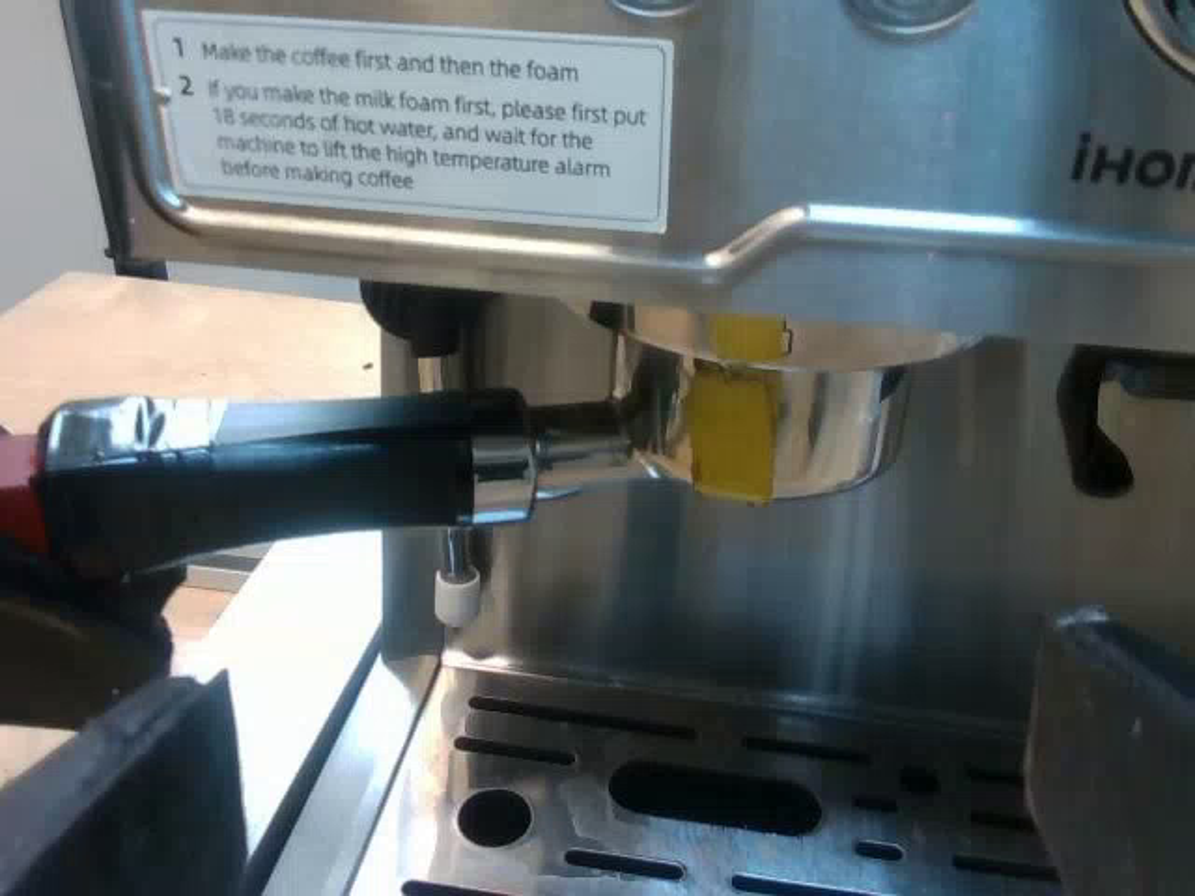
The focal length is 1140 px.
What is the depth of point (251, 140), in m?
0.158
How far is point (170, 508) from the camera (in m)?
0.208
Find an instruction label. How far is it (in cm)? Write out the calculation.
Position in the image: (411, 122)
Edge pixels: (157, 107), (668, 138)
Size in pixels = √((668 − 157)² + (138 − 107)²) = 512 px
Actual size ≈ 7.1 cm
Depth = focal length × actual size ÷ size in pixels = 1140 × 7.1 ÷ 512 = 15.8 cm
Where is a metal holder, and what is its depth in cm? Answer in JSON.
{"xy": [803, 420], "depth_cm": 21.7}
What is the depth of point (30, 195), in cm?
94.9
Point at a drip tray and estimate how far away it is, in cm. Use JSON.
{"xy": [747, 784], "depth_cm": 30.8}
